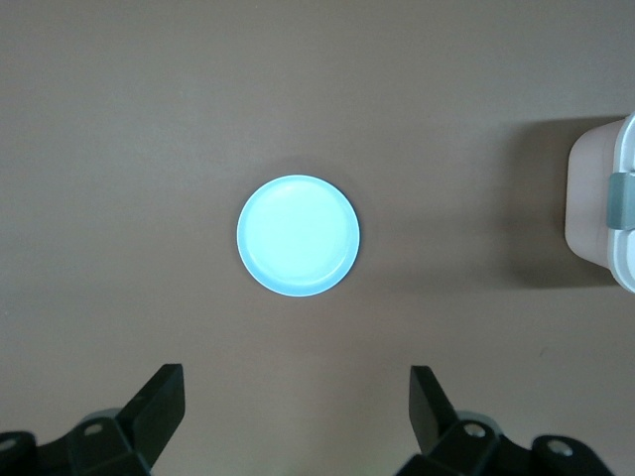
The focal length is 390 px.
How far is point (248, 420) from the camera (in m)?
0.652
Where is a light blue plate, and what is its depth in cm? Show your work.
Pixel: (299, 227)
Edges: (237, 236), (359, 236)
Size in the image = 359 - 237 = 122 px
Real size ≈ 18.6 cm
Distance = focal length * real size / size in the image = 390 * 18.6 / 122 = 59.5 cm
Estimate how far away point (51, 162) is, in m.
0.590
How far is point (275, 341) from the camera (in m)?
0.629
